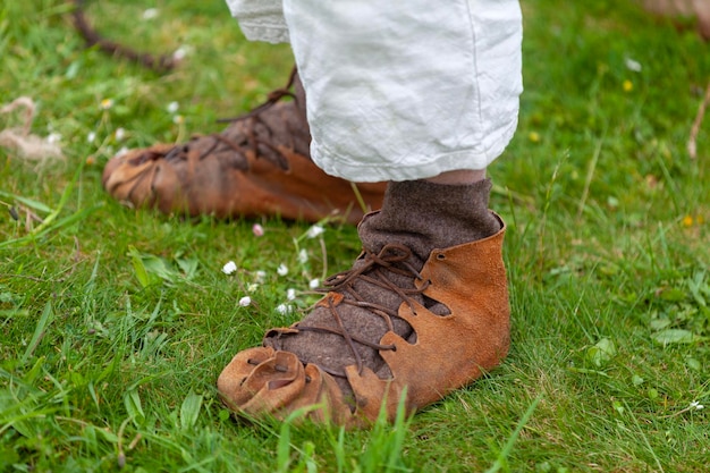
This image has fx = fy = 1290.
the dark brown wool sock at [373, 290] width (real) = 10 centimetres.
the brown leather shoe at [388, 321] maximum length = 27 centimetres.
